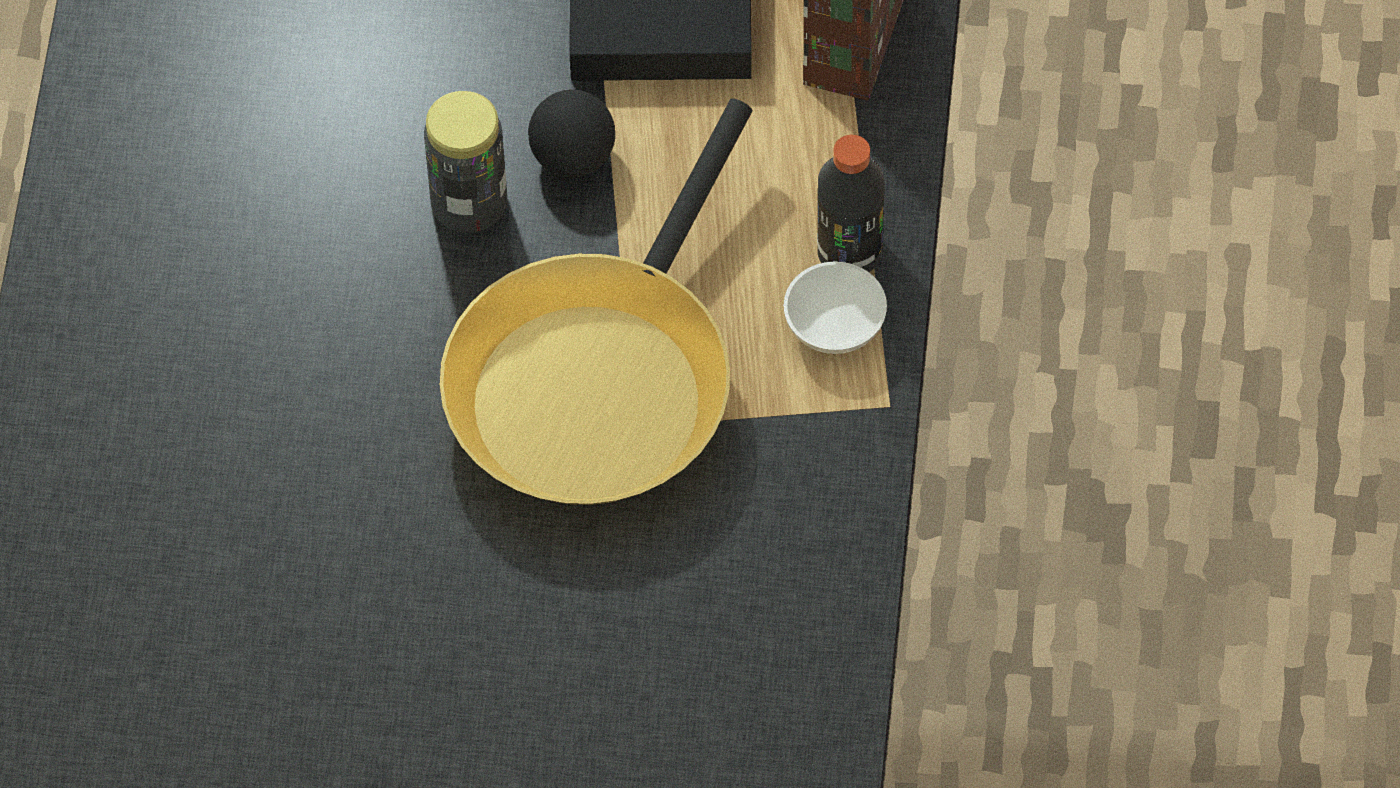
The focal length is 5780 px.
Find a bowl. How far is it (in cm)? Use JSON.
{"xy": [835, 307], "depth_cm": 484.7}
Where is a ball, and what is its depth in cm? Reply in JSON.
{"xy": [571, 133], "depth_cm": 486.2}
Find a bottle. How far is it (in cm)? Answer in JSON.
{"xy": [850, 206], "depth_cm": 477.2}
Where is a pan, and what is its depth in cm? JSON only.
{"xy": [593, 363], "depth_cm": 482.2}
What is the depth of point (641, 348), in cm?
482.9
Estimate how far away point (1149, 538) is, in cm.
569.7
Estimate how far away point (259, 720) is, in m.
4.662
